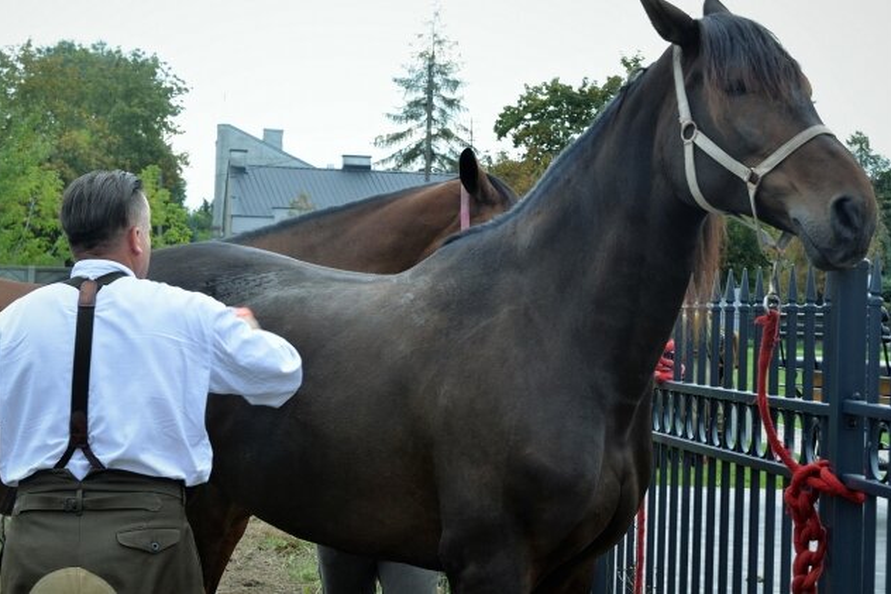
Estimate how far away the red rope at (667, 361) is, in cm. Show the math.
Edge pixels: (670, 339), (670, 381)
Actual size ~ 19.9 cm
Size in pixels = 381 - 339 = 42 px
Focal length ~ 1060 px
Distance = focal length * actual size / size in pixels = 1060 * 19.9 / 42 = 502.2 cm
